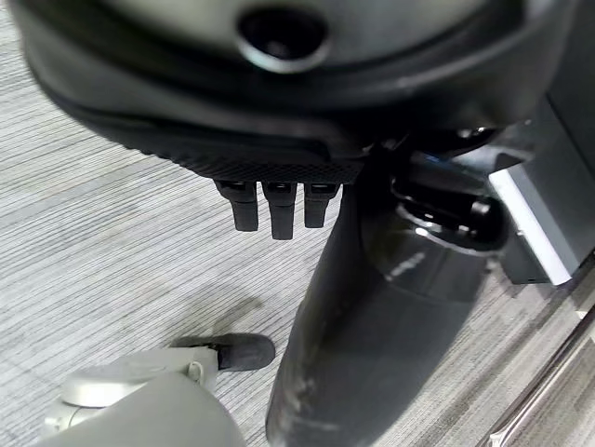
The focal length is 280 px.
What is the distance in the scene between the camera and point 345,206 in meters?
0.077

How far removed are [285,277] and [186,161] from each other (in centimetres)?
55.7

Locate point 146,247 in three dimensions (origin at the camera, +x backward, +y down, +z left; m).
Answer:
(-0.563, 0.028, 0.328)

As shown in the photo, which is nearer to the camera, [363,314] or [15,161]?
[363,314]

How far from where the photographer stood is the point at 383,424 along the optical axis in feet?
0.284

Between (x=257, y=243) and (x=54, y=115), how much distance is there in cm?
48.0

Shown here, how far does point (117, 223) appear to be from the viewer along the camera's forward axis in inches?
22.00

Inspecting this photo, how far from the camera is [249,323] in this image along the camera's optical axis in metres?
0.580

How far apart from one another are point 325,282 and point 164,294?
0.570 m

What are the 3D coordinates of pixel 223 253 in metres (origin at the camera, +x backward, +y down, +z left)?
(-0.594, 0.043, 0.184)

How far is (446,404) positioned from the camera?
2.109 feet

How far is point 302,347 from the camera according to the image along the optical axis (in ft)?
0.287

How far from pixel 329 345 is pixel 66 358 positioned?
64.1cm

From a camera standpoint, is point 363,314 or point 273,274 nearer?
point 363,314

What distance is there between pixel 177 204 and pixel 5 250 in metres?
0.305

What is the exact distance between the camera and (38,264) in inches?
20.33

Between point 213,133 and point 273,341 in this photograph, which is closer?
point 213,133

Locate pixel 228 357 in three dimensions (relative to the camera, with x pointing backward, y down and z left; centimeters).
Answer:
(-52.6, 23.1, 15.4)

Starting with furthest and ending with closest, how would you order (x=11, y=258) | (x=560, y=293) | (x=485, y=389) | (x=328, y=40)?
(x=560, y=293) > (x=485, y=389) > (x=11, y=258) > (x=328, y=40)

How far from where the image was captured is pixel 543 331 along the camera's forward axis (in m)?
0.796

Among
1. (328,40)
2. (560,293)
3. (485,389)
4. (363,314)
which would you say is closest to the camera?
(328,40)

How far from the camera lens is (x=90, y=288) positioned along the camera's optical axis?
52.9 centimetres

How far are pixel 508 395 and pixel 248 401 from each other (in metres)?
0.644
